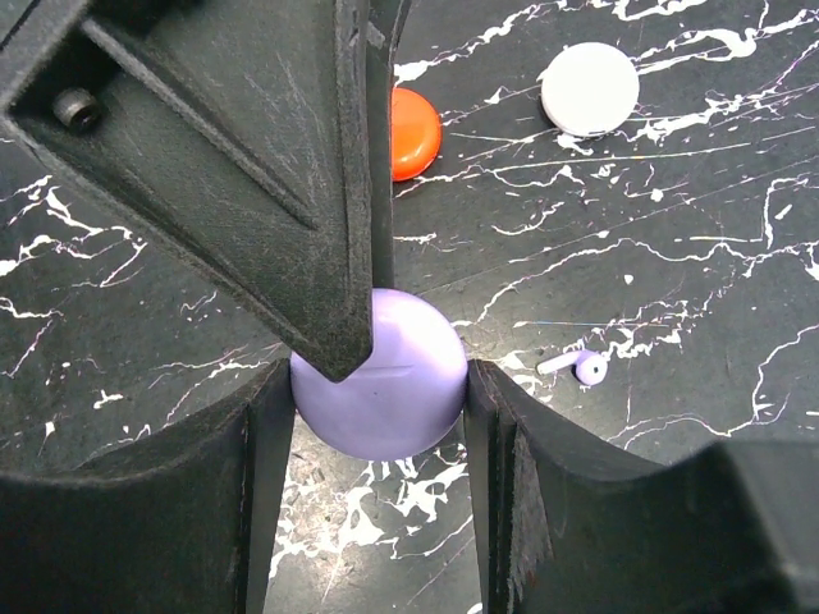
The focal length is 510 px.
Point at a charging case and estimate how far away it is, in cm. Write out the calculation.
Position in the image: (378, 377)
Endpoints: (318, 434), (453, 328)
Apparent size = sqrt((453 - 318)^2 + (434 - 328)^2) = 172 px
True size: about 4.7 cm
Depth = focal length * true size / apparent size = 510 * 4.7 / 172 = 13.9 cm
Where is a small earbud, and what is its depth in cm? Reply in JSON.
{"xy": [582, 367], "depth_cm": 24.3}
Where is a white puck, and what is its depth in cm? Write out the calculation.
Position in the image: (589, 87)
Endpoints: (540, 90), (639, 90)
Apparent size = 639 - 540 = 99 px
True size: about 5.1 cm
Depth = focal length * true size / apparent size = 510 * 5.1 / 99 = 26.3 cm
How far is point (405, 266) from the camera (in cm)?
26.8
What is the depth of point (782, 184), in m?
0.262
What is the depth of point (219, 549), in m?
0.083
